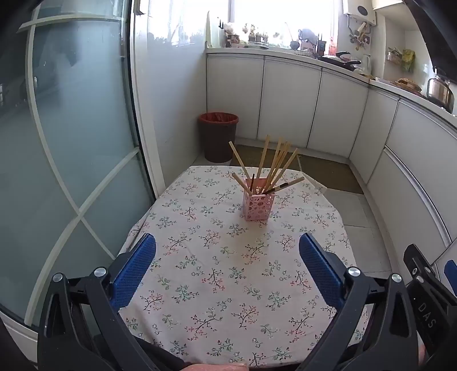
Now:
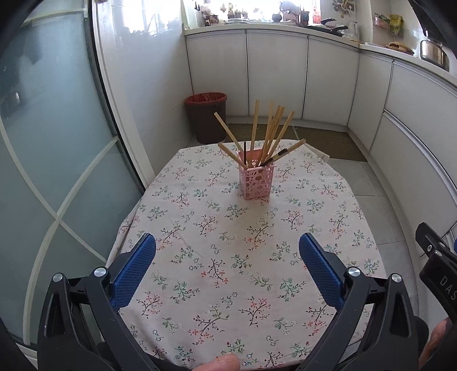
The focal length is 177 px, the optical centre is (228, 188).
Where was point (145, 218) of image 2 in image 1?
[154, 225]
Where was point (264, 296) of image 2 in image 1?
[254, 304]
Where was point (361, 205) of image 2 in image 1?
[349, 236]
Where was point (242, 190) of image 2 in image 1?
[244, 212]
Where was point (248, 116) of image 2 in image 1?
[256, 139]
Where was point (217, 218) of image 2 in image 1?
[220, 233]
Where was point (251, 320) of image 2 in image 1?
[241, 324]
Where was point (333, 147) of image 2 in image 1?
[333, 177]
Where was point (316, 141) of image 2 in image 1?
[317, 171]
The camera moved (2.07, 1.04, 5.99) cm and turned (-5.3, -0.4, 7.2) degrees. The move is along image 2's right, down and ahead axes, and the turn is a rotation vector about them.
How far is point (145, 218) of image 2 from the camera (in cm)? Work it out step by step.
In image 1: (154, 225)
Lens distortion: too large to triangulate
Depth by eye ~ 41.9 cm
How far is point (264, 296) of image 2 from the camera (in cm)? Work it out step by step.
In image 1: (254, 304)
Lens distortion: too large to triangulate
Depth by eye ~ 27.5 cm
